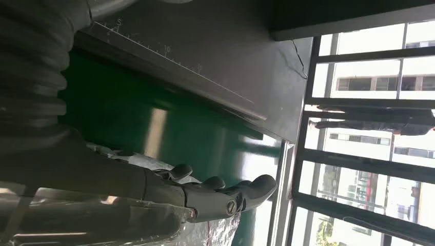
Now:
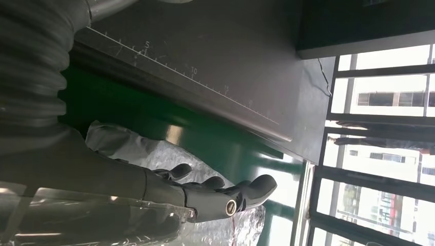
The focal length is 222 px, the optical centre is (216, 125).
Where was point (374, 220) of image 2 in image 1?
[351, 197]
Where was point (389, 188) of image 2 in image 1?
[365, 168]
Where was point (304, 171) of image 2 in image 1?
[283, 152]
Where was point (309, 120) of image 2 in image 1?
[285, 101]
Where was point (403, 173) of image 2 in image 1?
[378, 153]
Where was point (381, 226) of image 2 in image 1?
[358, 203]
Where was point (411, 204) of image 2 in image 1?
[384, 181]
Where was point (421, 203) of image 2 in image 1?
[392, 181]
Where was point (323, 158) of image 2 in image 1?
[304, 141]
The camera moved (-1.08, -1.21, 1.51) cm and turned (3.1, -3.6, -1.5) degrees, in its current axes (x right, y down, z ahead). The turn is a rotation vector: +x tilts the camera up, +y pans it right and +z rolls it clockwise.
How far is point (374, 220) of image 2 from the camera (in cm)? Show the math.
Match in image 1: (351, 197)
Lens distortion: small
Without the rotation = (351, 197) rotated by (-3.1, 3.6, 1.5) degrees = (372, 218)
Shift in x = 372 - 374 = -2 px, too small to triangulate
Estimated depth ≈ 219.4 cm
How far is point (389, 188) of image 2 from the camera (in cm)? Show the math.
Match in image 1: (365, 168)
Lens distortion: small
Without the rotation = (365, 168) rotated by (-3.1, 3.6, 1.5) degrees = (387, 187)
Shift in x = 387 - 389 = -2 px, too small to triangulate
Estimated depth ≈ 212.7 cm
